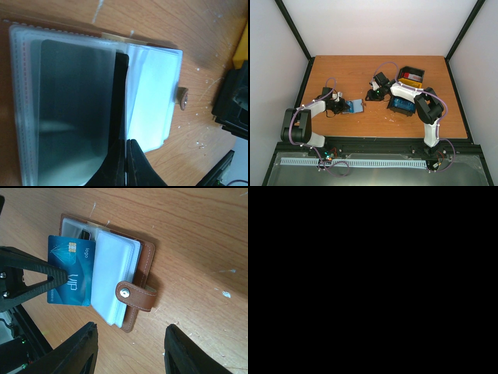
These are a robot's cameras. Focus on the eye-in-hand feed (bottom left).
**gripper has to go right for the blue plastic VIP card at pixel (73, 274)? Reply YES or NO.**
NO

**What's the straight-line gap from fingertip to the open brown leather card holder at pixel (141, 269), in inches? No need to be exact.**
3 inches

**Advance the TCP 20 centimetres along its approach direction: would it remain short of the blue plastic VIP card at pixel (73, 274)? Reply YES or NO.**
NO

